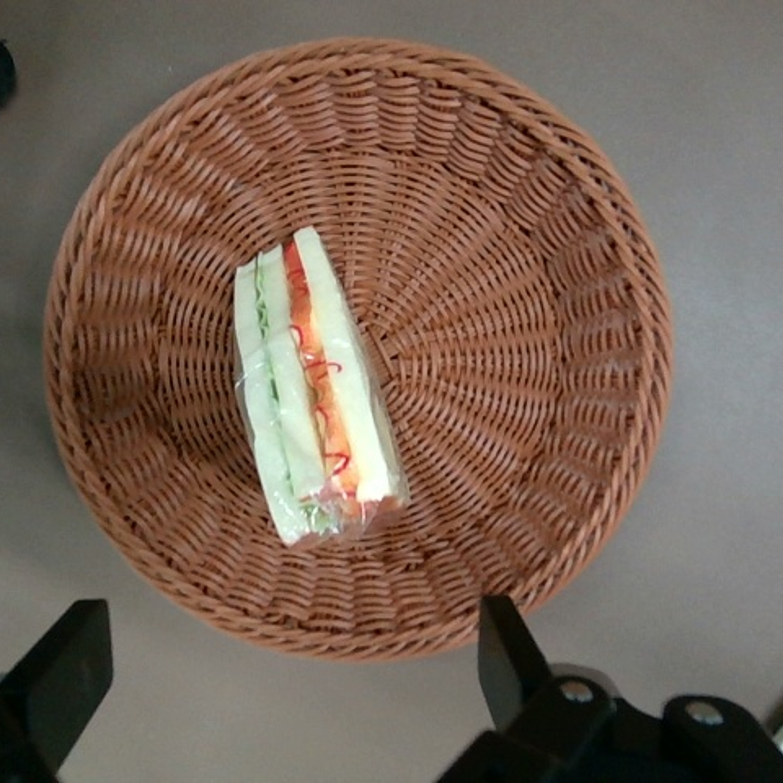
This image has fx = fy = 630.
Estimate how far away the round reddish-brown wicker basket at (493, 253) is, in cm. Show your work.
Real size ~ 28.8 cm
Opposite edges: (46, 349), (669, 349)
Apparent size = 669 - 46 = 623 px
Distance = focal length * real size / apparent size = 630 * 28.8 / 623 = 29.1 cm
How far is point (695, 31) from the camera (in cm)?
32.1
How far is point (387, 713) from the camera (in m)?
0.386
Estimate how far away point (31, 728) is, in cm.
11.2
